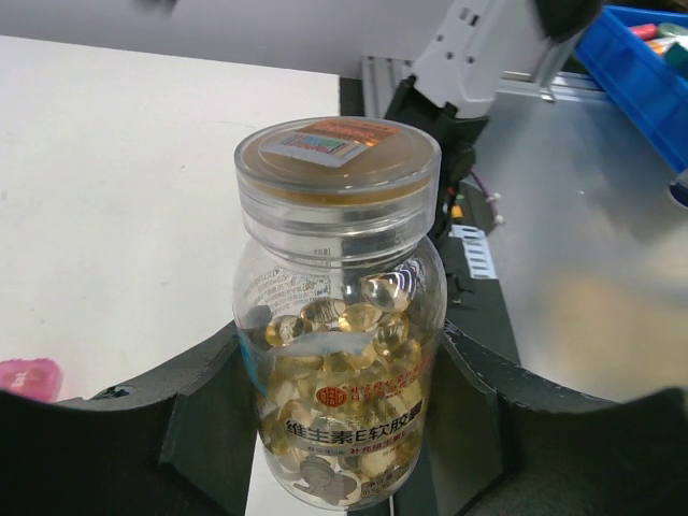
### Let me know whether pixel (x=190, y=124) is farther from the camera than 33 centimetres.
yes

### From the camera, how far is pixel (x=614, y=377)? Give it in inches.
about 15.6 inches

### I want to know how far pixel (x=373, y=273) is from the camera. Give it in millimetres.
about 83 millimetres

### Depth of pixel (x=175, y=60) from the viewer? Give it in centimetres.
about 57.1 centimetres

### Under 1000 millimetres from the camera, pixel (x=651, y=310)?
yes

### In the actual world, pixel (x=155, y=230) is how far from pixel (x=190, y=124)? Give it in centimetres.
about 16.5 centimetres

